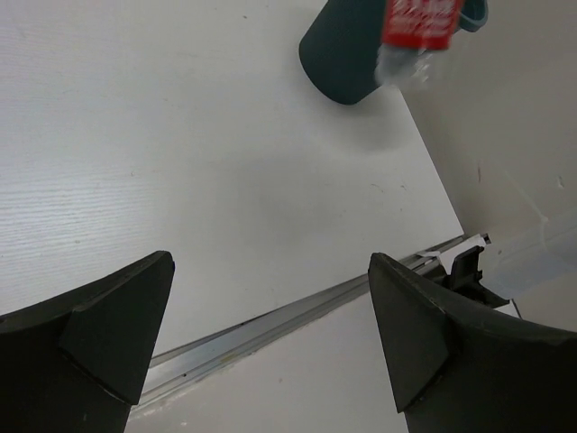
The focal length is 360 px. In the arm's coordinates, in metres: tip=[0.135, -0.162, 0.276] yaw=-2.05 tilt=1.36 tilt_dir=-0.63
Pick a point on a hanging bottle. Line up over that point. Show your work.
Hanging bottle: at (417, 23)
Spot straight below the gripper: (123, 328)
Offset right in the picture: about 0.131 m
Offset up in the picture: about 0.231 m
Picture right, in the arm's axes = (cos(yaw), sin(yaw)) = (cos(-2.05), sin(-2.05)) = (-0.461, -0.887)
Picture up, in the arm's axes = (-sin(yaw), cos(yaw)) = (0.887, -0.461)
Move = offset right * picture right + offset up * picture up = 0.131 * (-0.461, -0.887) + 0.231 * (0.887, -0.461) = (0.145, -0.223) m
New position = tip + move = (0.135, -0.162) + (0.145, -0.223) = (0.280, -0.385) m
Length of the move = sqrt(0.145^2 + (-0.223)^2) = 0.266 m
Lined up before moving (within 0.02 m)? 0.266 >= 0.02, so no
